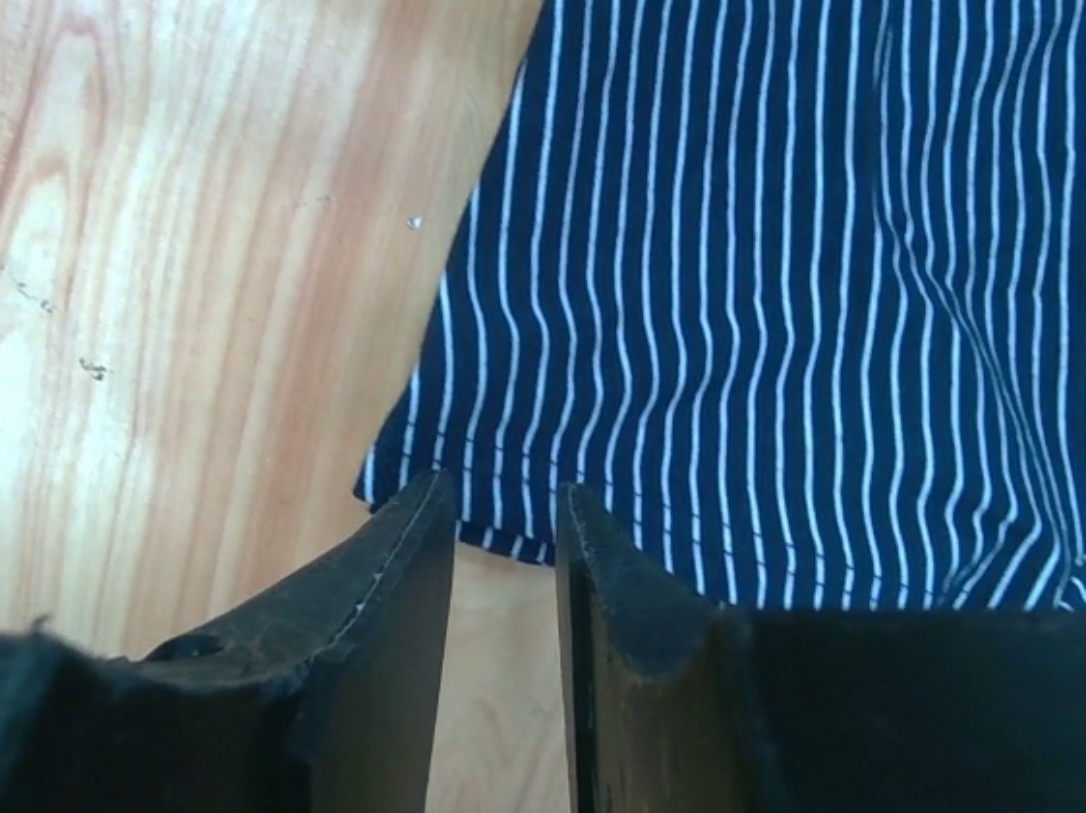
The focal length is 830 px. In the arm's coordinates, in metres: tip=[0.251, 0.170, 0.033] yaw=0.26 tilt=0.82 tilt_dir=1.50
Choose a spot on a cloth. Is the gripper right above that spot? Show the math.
Cloth: pixel (806, 317)
Spot straight below the gripper: (474, 478)
Offset right in the image ~ 0.074 m
Offset up in the image ~ 0.032 m
Image right, in the arm's axes = (cos(yaw), sin(yaw)) = (cos(0.26), sin(0.26)) = (0.966, 0.257)
Image up, in the arm's axes = (-sin(yaw), cos(yaw)) = (-0.257, 0.966)
Move = offset right * image right + offset up * image up = 0.074 * (0.966, 0.257) + 0.032 * (-0.257, 0.966) = (0.063, 0.050) m
Target = tip + move = (0.251, 0.170) + (0.063, 0.050) = (0.314, 0.220) m
Length of the move = sqrt(0.063**2 + 0.050**2) = 0.080 m
Lined up (within 0.02 m)? 0.080 >= 0.02, so no
